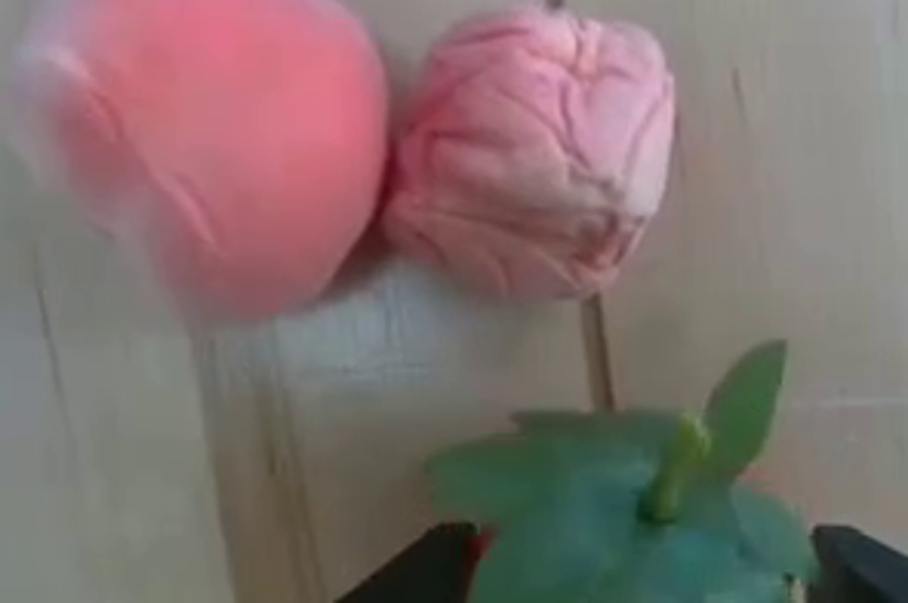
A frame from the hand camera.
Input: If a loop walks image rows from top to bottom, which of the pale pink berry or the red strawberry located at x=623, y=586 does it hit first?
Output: the pale pink berry
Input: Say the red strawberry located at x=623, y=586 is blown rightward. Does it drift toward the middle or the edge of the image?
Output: the edge
